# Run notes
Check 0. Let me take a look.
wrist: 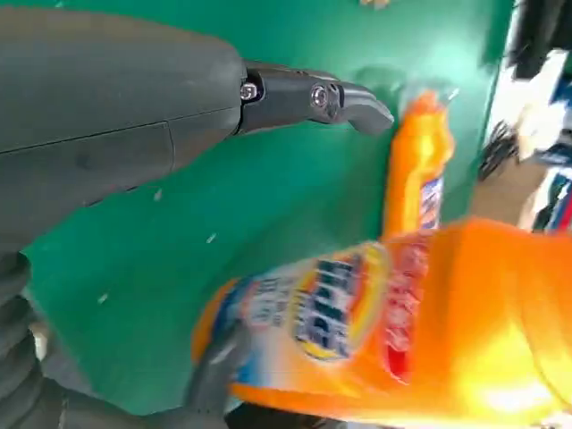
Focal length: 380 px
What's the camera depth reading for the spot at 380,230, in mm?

518 mm from the camera.

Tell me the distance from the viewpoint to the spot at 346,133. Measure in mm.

Depth: 388 mm.

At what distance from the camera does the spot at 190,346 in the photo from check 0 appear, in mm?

Its depth is about 330 mm.

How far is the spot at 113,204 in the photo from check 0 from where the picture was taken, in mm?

Roughly 235 mm from the viewpoint.

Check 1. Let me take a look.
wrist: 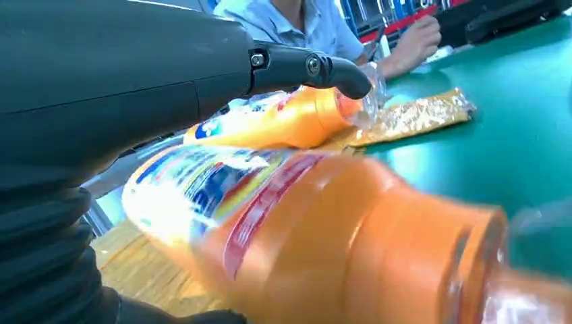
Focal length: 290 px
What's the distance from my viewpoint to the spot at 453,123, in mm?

It's roughly 237 mm from the lens.

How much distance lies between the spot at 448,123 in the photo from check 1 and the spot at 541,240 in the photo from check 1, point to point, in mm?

Straight line: 152 mm.

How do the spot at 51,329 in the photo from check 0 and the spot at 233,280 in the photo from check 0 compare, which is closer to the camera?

The spot at 51,329 in the photo from check 0, I think.

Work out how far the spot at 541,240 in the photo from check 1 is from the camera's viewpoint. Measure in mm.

Somewhere near 104 mm.

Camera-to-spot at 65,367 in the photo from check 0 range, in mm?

It's 251 mm away.

